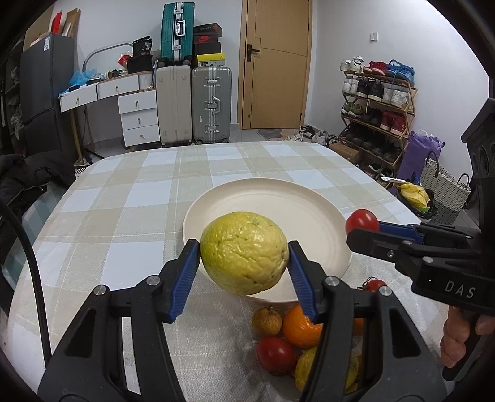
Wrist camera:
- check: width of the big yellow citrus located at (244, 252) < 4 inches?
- yes
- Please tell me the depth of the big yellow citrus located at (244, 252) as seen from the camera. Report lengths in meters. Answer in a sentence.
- The big yellow citrus located at (244, 252) has a depth from the camera of 0.095 meters.
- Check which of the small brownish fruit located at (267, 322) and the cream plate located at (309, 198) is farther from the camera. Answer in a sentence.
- In this photo, of the small brownish fruit located at (267, 322) and the cream plate located at (309, 198), the more distant one is the cream plate.
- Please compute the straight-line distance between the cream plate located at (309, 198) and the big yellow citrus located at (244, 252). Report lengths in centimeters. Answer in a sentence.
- The big yellow citrus located at (244, 252) lies at a distance from the cream plate located at (309, 198) of about 25.2 centimeters.
